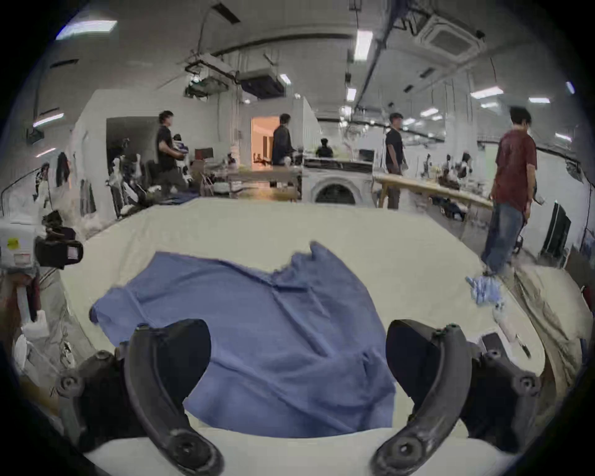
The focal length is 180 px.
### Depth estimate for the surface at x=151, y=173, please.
around 337.2 cm

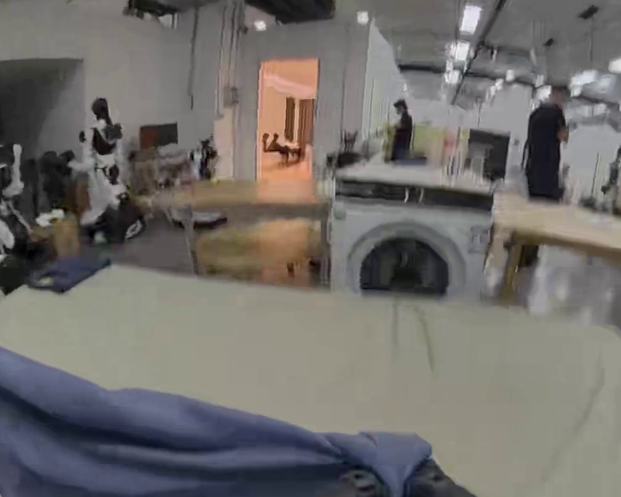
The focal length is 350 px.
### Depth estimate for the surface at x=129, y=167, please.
around 435.9 cm

